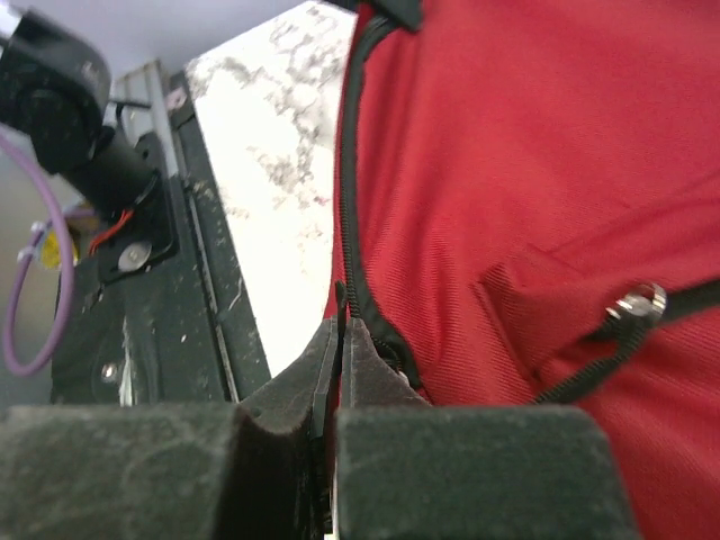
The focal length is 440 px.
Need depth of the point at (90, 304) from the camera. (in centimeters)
34.7 cm.

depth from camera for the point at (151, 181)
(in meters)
0.406 m.

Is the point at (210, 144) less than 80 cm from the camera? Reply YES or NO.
YES.

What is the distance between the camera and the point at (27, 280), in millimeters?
394 mm.

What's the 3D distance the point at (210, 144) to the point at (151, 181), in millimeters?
71 mm.

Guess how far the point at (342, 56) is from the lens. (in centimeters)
46.3 cm.

